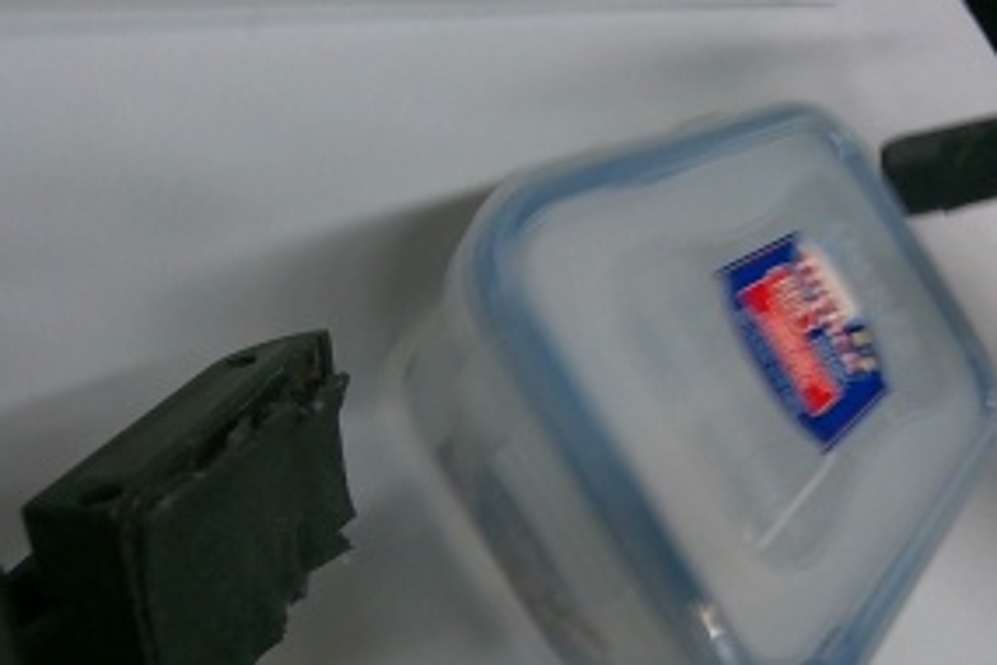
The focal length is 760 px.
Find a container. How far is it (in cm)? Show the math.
Location: (715, 411)
Edges: (561, 166), (865, 661)
Apparent size = √((865 − 561)² + (661 − 166)²) = 581 px
Actual size ≈ 9.1 cm
Distance = focal length × actual size ÷ apparent size = 760 × 9.1 ÷ 581 = 11.9 cm
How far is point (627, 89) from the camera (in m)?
0.223
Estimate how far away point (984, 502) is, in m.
0.258
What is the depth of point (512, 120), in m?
0.189
